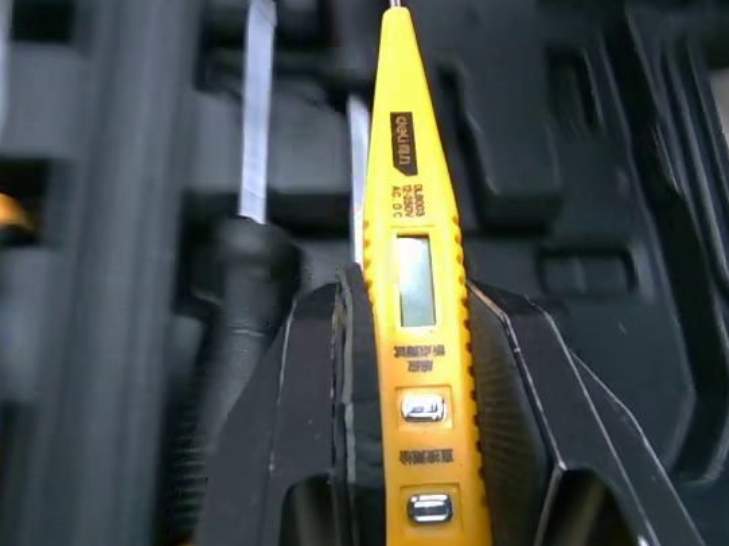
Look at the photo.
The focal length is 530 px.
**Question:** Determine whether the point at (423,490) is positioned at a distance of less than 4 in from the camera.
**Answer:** Yes

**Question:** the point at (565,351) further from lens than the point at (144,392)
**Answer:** No

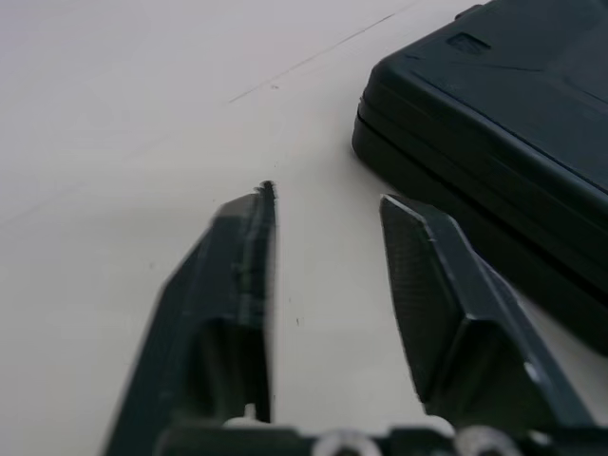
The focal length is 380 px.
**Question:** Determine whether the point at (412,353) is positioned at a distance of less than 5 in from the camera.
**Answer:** Yes

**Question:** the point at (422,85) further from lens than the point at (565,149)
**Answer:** Yes

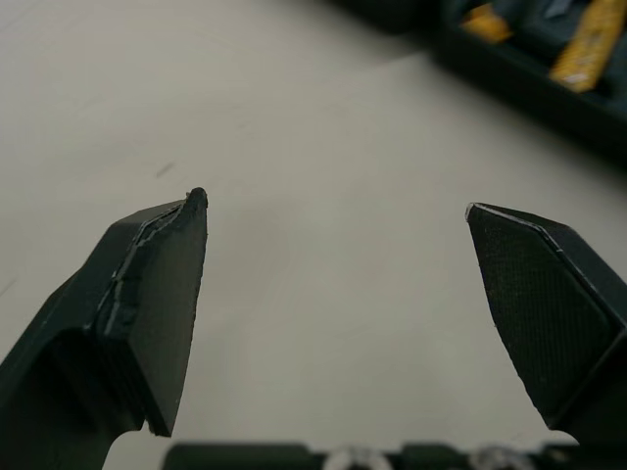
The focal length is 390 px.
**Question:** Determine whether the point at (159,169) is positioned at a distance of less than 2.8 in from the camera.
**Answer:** No

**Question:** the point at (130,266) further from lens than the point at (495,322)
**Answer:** No

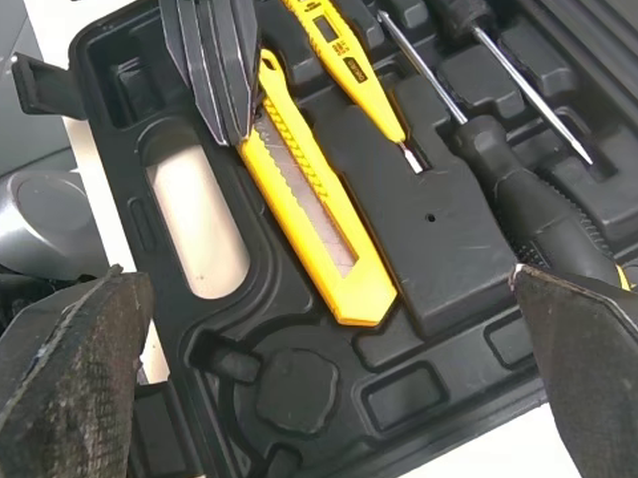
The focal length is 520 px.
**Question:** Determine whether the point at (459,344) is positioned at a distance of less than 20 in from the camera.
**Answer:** Yes

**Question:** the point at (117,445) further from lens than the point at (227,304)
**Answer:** No

